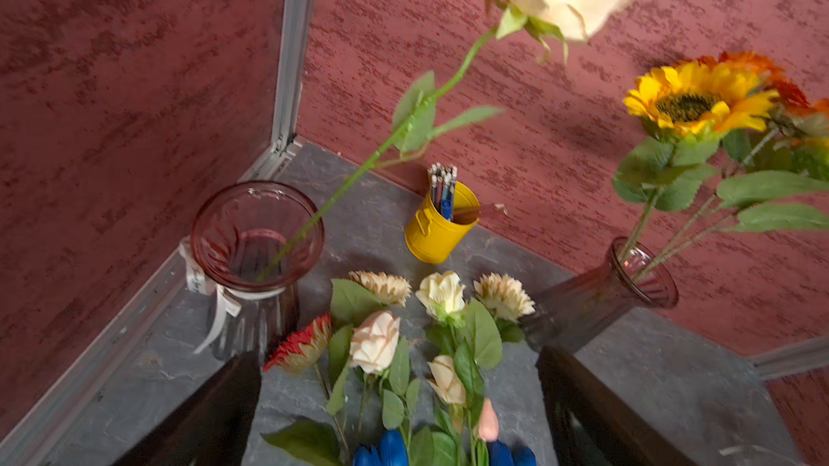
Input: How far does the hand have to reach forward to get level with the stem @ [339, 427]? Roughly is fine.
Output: 144 mm.
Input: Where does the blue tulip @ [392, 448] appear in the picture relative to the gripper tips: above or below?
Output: Below.
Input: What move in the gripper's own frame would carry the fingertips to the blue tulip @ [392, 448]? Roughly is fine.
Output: Left by 8 mm; down by 305 mm; forward by 123 mm.
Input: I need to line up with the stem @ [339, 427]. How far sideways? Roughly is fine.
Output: Left by 69 mm.
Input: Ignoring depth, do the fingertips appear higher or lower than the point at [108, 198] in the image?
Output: Lower.
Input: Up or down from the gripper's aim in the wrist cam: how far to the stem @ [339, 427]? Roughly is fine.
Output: Down by 306 mm.
